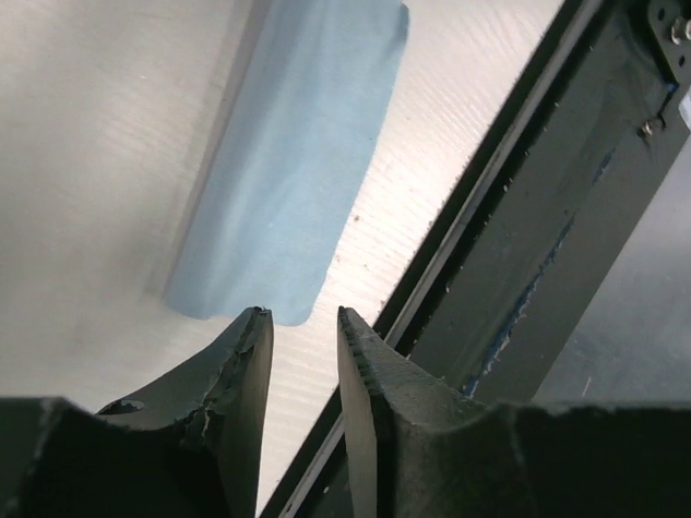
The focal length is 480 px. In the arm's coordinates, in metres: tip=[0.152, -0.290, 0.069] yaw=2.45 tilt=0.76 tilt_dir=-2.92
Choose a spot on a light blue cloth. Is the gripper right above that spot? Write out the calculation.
Light blue cloth: pixel (286, 175)
Where the gripper would land: (242, 277)
Gap right in the image ≈ 0.019 m
Gap up in the image ≈ 0.039 m
Image right, in the arm's axes = (cos(yaw), sin(yaw)) = (cos(2.45), sin(2.45)) = (-0.770, 0.638)
Image up, in the arm's axes = (-sin(yaw), cos(yaw)) = (-0.638, -0.770)
Move = gap right × image right + gap up × image up = 0.019 × (-0.770, 0.638) + 0.039 × (-0.638, -0.770) = (-0.040, -0.018) m
New position = tip + move = (0.152, -0.290) + (-0.040, -0.018) = (0.112, -0.308) m
Length of the move = √((-0.040)² + (-0.018)²) = 0.044 m
Lined up (within 0.02 m)? 0.044 ≥ 0.02, so no
